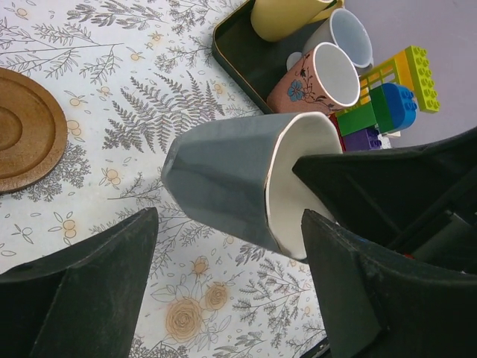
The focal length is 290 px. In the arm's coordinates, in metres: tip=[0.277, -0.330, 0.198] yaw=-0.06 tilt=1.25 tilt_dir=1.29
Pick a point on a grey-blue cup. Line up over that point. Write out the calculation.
Grey-blue cup: at (227, 174)
Where the gripper would land: (135, 243)
Offset right in the picture ≈ -0.002 m
Offset up in the picture ≈ 0.022 m
Picture right, in the arm's axes = (cos(yaw), sin(yaw)) = (cos(-0.06), sin(-0.06)) = (0.998, -0.060)
Picture up, in the arm's axes = (-sin(yaw), cos(yaw)) = (0.060, 0.998)
Move = offset right × picture right + offset up × picture up = -0.002 × (0.998, -0.060) + 0.022 × (0.060, 0.998) = (-0.001, 0.022) m
Target = tip + move = (0.277, -0.330) + (-0.001, 0.022) = (0.276, -0.308) m
Length of the move = √((-0.001)² + 0.022²) = 0.022 m
Lined up already (within 0.02 m)? 0.022 ≥ 0.02, so no
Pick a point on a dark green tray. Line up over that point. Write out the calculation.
Dark green tray: at (254, 61)
Where the gripper would land: (135, 243)
Offset right in the picture ≈ 0.135 m
Offset up in the picture ≈ 0.263 m
Picture right, in the arm's axes = (cos(yaw), sin(yaw)) = (cos(-0.06), sin(-0.06)) = (0.998, -0.060)
Picture up, in the arm's axes = (-sin(yaw), cos(yaw)) = (0.060, 0.998)
Move = offset right × picture right + offset up × picture up = 0.135 × (0.998, -0.060) + 0.263 × (0.060, 0.998) = (0.151, 0.254) m
Target = tip + move = (0.277, -0.330) + (0.151, 0.254) = (0.428, -0.076) m
Length of the move = √(0.151² + 0.254²) = 0.295 m
Lined up already (within 0.02 m)? 0.295 ≥ 0.02, so no
